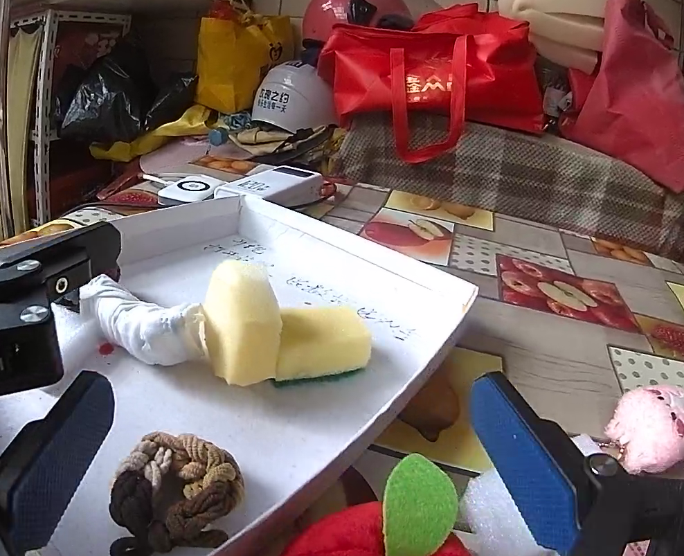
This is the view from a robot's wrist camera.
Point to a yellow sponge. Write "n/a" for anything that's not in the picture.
(250, 329)
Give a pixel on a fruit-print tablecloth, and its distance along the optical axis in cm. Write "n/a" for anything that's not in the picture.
(560, 294), 40.4 centimetres
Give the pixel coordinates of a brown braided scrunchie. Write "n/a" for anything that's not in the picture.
(174, 481)
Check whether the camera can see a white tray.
Yep.
